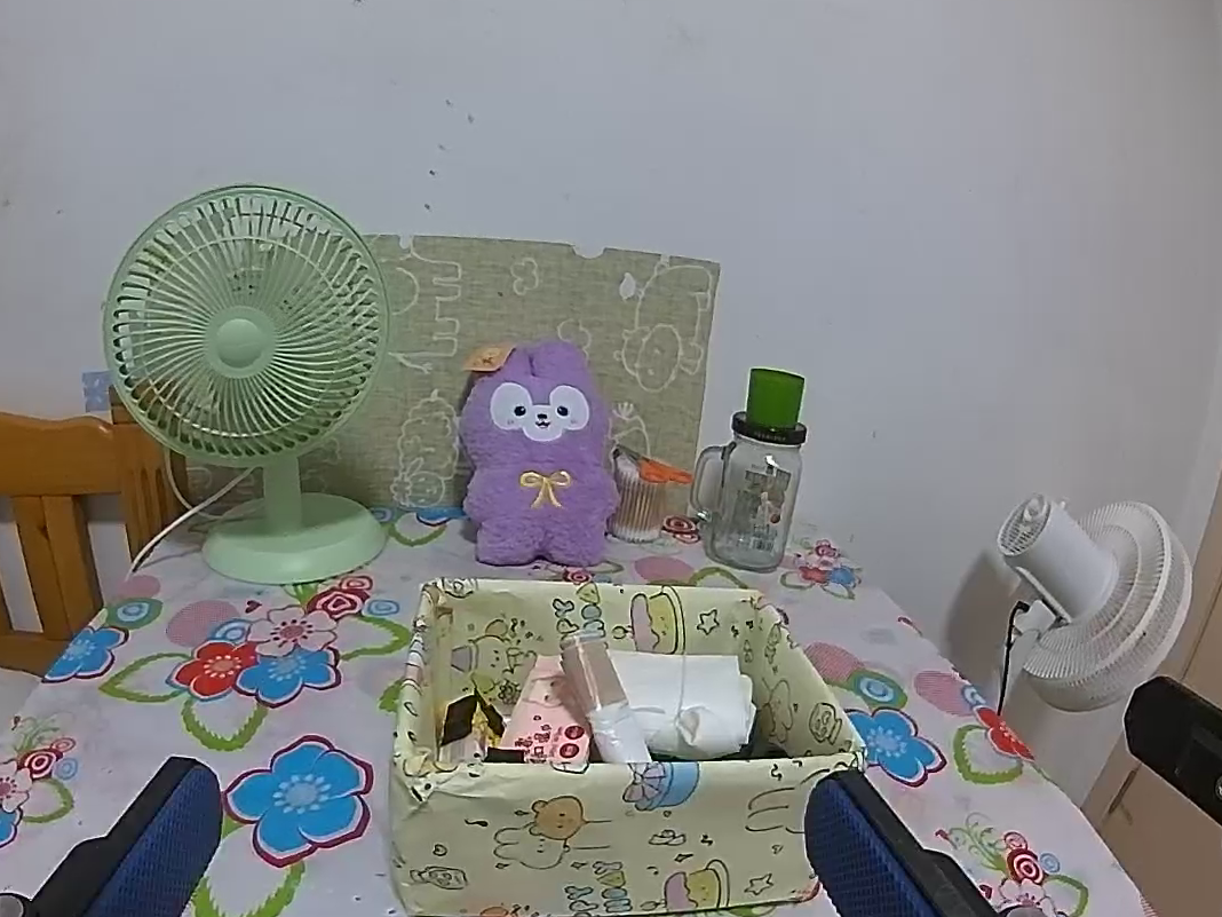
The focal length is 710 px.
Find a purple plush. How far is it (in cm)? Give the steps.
Location: (537, 421)
Edges: (471, 458), (607, 450)
Size in the image = sqrt((607 - 471)^2 + (458 - 450)^2) = 136 px
Physical size: about 12.5 cm
Distance = focal length * physical size / size in the image = 710 * 12.5 / 136 = 65.3 cm
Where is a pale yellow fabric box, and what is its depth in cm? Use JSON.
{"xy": [671, 835], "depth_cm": 26.5}
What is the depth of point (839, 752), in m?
0.275
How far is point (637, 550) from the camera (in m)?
0.677
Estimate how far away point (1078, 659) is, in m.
0.633
